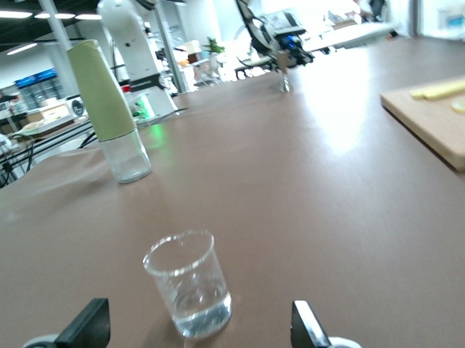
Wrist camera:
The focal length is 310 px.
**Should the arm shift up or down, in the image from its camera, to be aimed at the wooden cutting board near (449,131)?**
Up

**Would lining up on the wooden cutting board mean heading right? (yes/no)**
Yes

